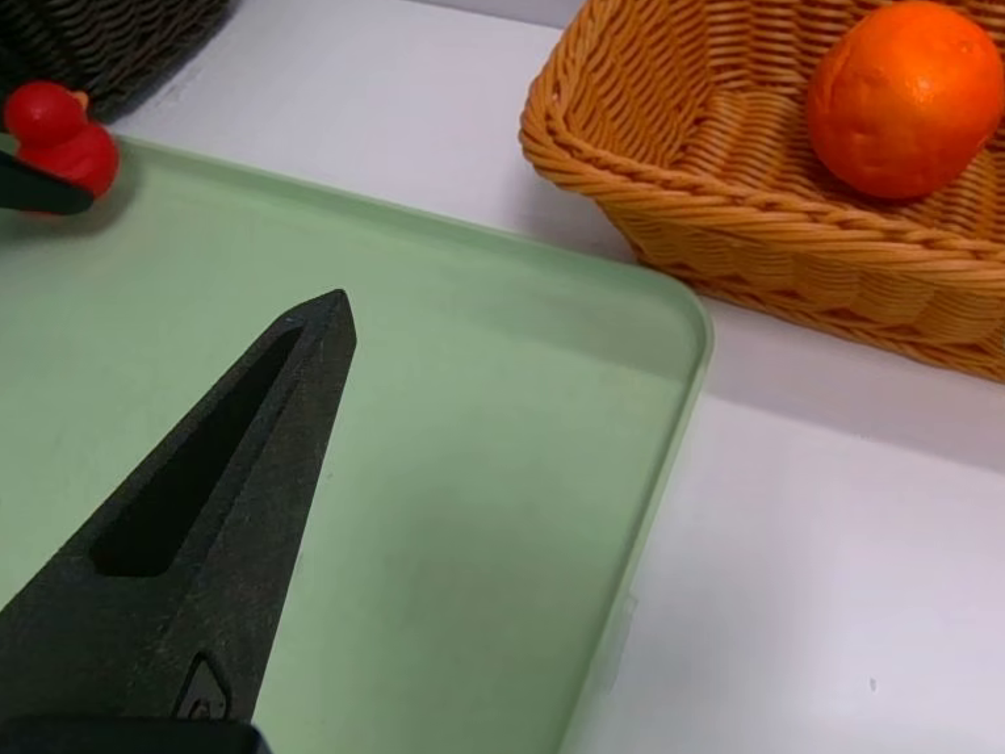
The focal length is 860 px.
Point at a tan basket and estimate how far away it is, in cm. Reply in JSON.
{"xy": [665, 133], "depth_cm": 38.0}
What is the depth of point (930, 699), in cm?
25.7
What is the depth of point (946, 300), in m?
0.281
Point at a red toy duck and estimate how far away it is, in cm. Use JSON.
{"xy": [68, 149], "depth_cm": 35.0}
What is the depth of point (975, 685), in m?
0.259
